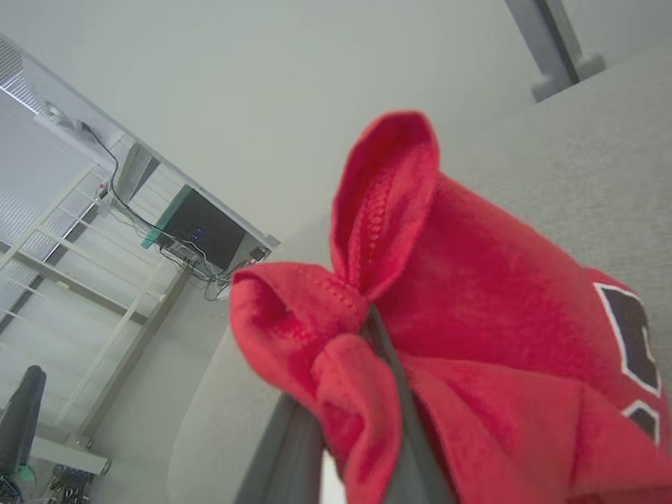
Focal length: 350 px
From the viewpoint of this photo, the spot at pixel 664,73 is 269 millimeters away.
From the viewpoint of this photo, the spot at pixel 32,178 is 2325 millimeters away.
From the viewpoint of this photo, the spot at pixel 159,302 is 2712 millimeters away.
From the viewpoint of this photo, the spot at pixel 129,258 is 2626 millimeters away.
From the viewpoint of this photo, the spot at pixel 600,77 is 327 millimeters away.
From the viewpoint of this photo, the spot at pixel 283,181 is 1068 millimeters away.
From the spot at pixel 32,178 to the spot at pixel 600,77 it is 3056 millimeters.
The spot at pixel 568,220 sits 239 millimeters from the camera.
